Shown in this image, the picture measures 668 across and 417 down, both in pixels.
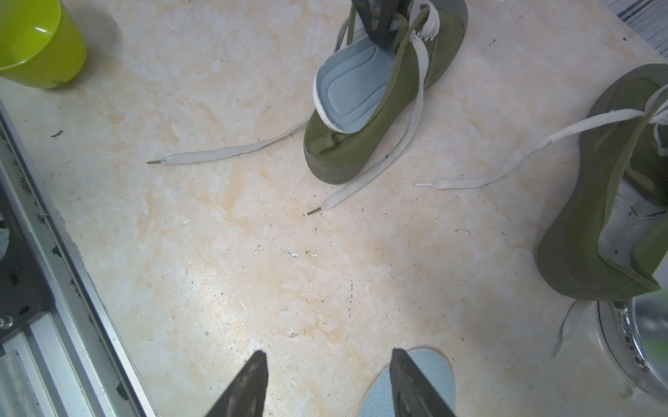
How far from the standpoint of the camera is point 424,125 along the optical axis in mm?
279

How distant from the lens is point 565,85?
285mm

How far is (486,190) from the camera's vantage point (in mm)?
263

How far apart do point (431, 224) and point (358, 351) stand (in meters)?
0.146

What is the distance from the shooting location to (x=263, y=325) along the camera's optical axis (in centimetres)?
24.1

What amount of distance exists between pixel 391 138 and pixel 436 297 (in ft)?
0.566

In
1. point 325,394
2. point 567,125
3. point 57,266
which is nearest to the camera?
point 325,394

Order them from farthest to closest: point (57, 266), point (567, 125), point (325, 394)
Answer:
point (567, 125), point (57, 266), point (325, 394)

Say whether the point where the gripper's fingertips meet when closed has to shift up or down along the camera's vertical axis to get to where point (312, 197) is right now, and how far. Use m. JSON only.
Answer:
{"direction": "up", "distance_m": 0.074}

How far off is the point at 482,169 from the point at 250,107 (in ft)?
0.928

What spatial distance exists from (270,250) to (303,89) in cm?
19.0

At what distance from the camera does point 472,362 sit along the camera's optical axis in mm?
231

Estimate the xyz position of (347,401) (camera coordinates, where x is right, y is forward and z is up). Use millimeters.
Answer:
(16, 227, -164)

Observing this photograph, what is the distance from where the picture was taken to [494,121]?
0.278 metres

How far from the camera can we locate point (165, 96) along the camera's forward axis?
0.961 ft

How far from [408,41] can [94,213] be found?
1.228ft

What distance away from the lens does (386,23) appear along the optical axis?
0.716ft

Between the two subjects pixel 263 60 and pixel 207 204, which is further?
pixel 263 60

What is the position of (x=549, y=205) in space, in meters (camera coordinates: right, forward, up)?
(0.242, 0.259, 0.015)

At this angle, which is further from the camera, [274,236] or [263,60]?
[263,60]

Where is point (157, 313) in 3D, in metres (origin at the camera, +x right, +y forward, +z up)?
(-0.182, 0.245, -0.091)

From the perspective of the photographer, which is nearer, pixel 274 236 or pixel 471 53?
pixel 274 236

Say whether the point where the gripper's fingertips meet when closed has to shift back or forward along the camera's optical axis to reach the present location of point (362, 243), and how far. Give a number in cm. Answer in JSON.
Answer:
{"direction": "forward", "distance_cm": 16.0}

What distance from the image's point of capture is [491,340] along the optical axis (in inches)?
9.24

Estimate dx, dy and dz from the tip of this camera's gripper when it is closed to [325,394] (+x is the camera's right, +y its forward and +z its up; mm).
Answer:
(-6, 133, -108)

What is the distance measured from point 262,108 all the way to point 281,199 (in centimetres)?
11.1

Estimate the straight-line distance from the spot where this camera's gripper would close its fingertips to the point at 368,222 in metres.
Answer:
0.176
